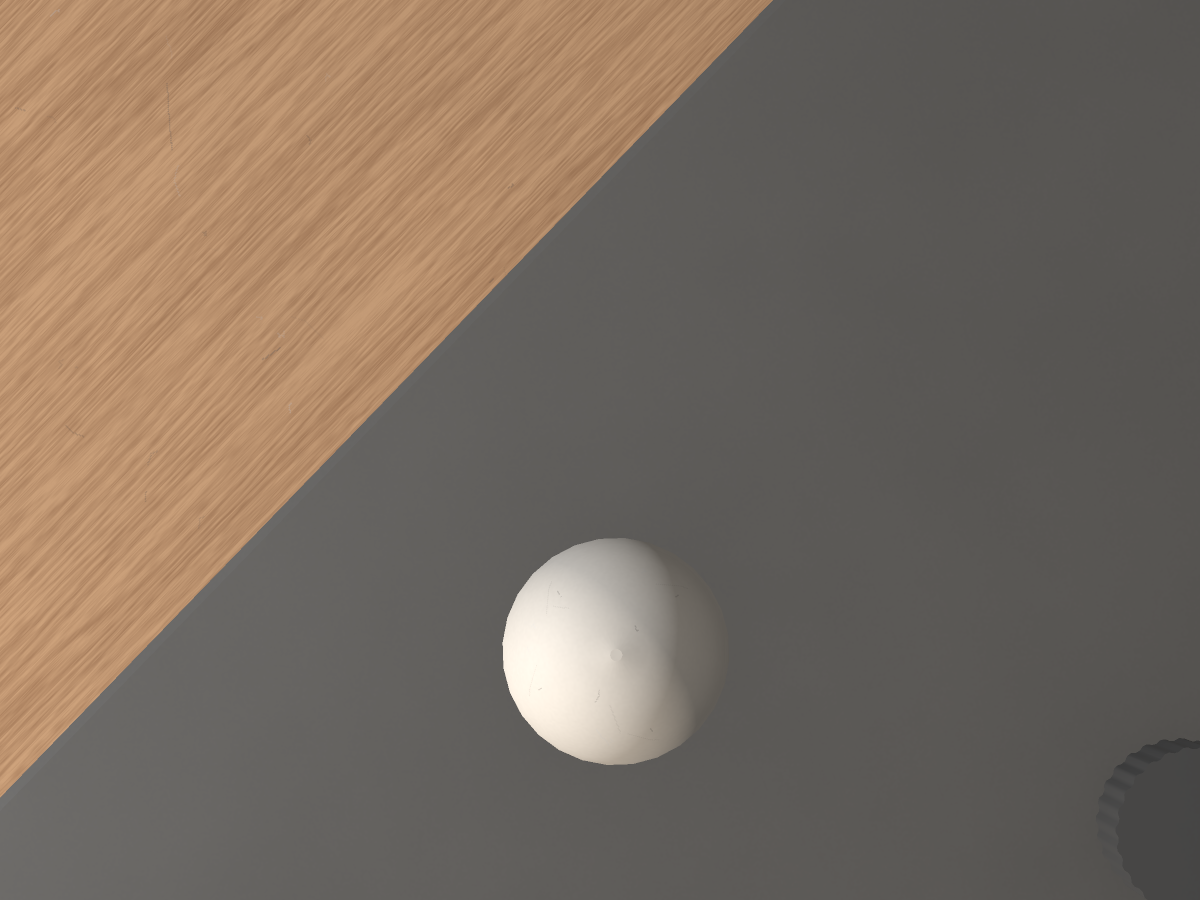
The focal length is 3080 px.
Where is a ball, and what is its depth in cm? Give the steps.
Pixel: (615, 651)
Endpoints: (616, 538), (616, 764)
Apparent span = 764 - 538 = 226 px
True span ≈ 4.2 cm
Depth = focal length · true span / apparent span = 3080 · 4.2 / 226 = 57.2 cm
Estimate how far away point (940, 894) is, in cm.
60.2
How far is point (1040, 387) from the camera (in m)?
0.60
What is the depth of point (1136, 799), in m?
0.58
